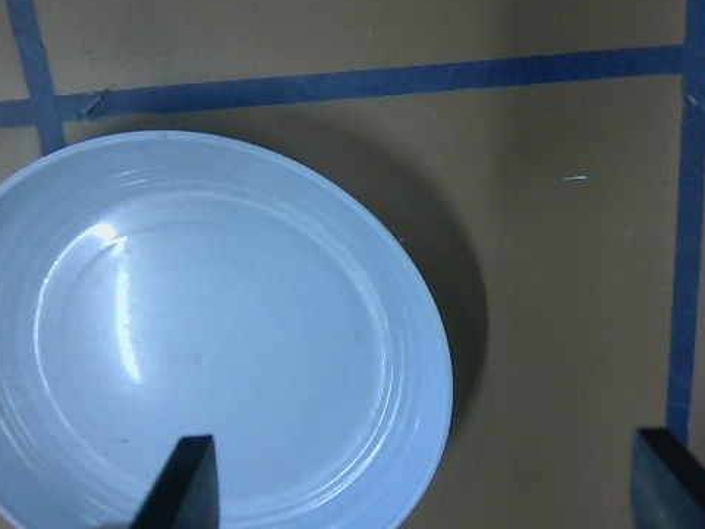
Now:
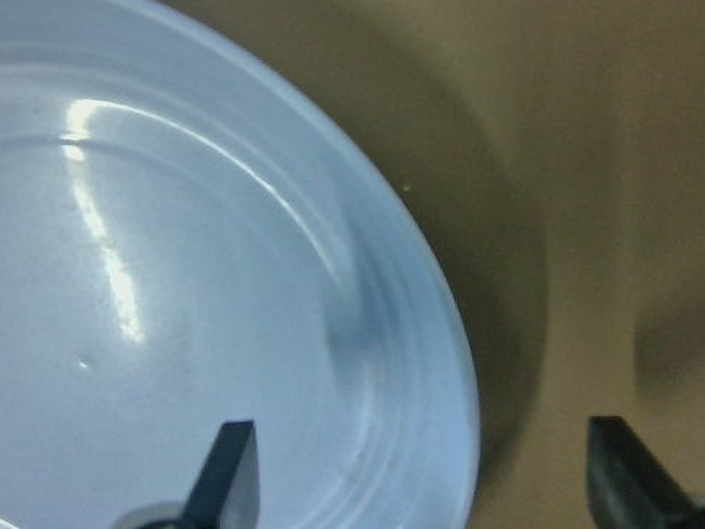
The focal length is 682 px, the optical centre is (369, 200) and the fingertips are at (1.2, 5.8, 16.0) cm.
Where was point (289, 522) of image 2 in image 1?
[332, 461]
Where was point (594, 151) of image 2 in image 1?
[507, 213]
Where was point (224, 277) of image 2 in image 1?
[292, 300]
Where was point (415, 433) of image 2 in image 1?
[413, 389]
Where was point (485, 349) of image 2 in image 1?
[453, 331]
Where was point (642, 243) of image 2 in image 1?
[537, 265]
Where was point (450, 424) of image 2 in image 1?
[434, 380]
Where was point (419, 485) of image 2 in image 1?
[416, 425]
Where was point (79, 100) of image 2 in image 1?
[208, 198]
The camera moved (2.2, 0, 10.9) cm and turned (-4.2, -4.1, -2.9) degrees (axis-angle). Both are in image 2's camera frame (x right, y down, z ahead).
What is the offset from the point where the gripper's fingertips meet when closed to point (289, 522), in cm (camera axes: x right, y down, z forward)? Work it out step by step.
Same point in image 1: (332, 461)
Lens distortion: small
With the camera's turn undone = (332, 461) rotated by (4.2, 4.1, 2.9) degrees = (370, 404)
Disparity in y = 404 - 522 = -118 px
Pixels from centre = 404 - 200 = 204 px
Depth = (focal length * move down - pixels from centre * move ahead) / disparity = (682 * 0 - 204 * 10.9) / (-118) = (0 - 2223.6) / (-118) = -2223.6 / (-118) = 18.8 cm
Right of the camera = (x - centre x) * depth / focal length = (289 - 369) * 18.8 / 682 = -2.2 cm
Down from the camera = (y - centre y) * depth / focal length = (522 - 200) * 18.8 / 682 = 8.9 cm
Offset = (right, down, depth) - fingertips = (-2.2, 8.9, 18.8) - (1.2, 5.8, 16.0) = (-3.4, 3.1, 2.8) cm
Would the fingertips close on that exact spot? no
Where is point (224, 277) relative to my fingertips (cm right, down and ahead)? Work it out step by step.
Same point in image 1: (292, 300)
Lens distortion: small
With the camera's turn undone = (292, 300) rotated by (4.2, 4.1, 2.9) degrees = (338, 246)
Disparity in x = 338 - 224 = 114 px
Pixels from centre = 338 - 369 = -31 px
Depth = (focal length * move right - pixels from centre * move ahead) / disparity = (682 * 2.2 - (-31) * 10.9) / 114 = (1500.4 - (-337.9)) / 114 = 1838.3 / 114 = 16.1 cm
Right of the camera = (x - centre x) * depth / focal length = (224 - 369) * 16.1 / 682 = -3.4 cm
Down from the camera = (y - centre y) * depth / focal length = (277 - 200) * 16.1 / 682 = 1.8 cm
Offset = (right, down, depth) - fingertips = (-3.4, 1.8, 16.1) - (1.2, 5.8, 16.0) = (-4.6, -4.0, 0.1) cm
Would the fingertips close on that exact spot? no
